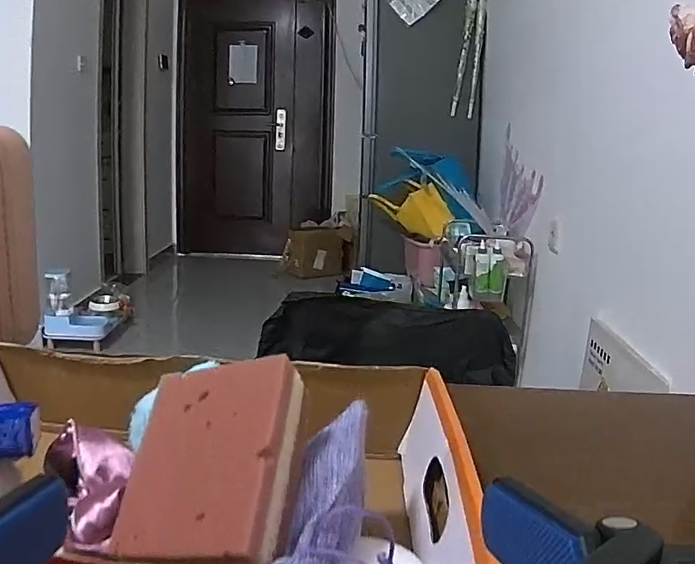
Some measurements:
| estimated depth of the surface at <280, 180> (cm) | 467 |
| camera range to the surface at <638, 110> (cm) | 123 |
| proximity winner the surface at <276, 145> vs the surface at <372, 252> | surface at <372, 252> |
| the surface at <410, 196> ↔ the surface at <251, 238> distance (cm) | 236 |
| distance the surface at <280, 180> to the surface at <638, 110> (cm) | 364 |
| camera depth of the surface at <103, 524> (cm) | 25 |
